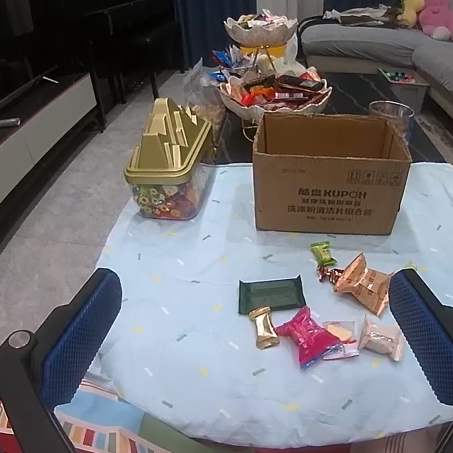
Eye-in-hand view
Sliding the brown cardboard box located at (325,173) straight sideways out of the frame, which way is the longer trip, right or left?
Answer:
left
Wiping the photo from its left edge toward its right edge, which gets reached sooner, the gold lid or the dark green packet located at (280,295)?
Answer:
the gold lid
